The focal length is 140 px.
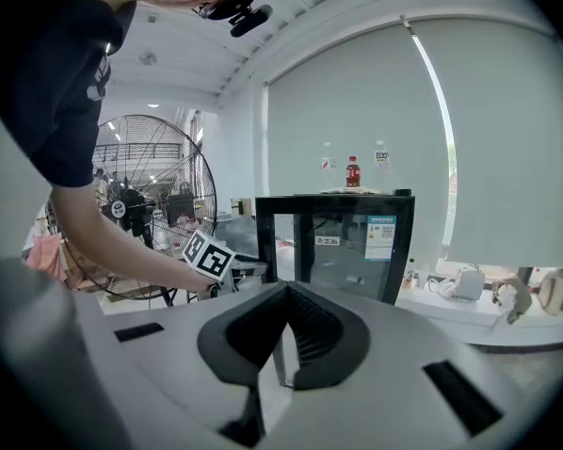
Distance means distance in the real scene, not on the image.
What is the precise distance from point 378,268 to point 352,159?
45.8 centimetres

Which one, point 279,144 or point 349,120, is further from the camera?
point 279,144

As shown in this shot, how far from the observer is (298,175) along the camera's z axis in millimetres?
1392

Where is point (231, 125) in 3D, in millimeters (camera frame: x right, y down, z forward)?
(-787, -1499, 1825)

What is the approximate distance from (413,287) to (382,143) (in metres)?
0.98

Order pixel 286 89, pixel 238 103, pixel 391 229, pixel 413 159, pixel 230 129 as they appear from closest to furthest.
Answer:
pixel 391 229
pixel 413 159
pixel 286 89
pixel 238 103
pixel 230 129

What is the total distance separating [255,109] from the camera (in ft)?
4.71

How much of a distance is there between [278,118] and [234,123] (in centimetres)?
75.2

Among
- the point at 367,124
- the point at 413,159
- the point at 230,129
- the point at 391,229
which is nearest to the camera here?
the point at 391,229

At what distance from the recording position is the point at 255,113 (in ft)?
4.74

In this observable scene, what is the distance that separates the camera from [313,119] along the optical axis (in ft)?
3.67

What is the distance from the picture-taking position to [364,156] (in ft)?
2.96

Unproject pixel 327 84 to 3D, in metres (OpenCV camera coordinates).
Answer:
(0.409, -1.288, 0.916)

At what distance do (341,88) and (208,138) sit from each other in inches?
112.05

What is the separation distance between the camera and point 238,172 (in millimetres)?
1838

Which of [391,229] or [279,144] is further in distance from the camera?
[279,144]

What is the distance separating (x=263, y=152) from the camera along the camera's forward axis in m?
1.61

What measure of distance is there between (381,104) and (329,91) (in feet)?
1.67

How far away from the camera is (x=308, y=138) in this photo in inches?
47.80

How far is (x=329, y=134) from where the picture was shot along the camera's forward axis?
3.444ft

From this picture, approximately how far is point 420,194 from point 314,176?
2.856 feet

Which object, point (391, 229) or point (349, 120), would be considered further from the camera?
point (349, 120)

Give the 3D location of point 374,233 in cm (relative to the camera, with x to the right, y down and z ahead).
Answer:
(23.3, 2.3, 32.0)
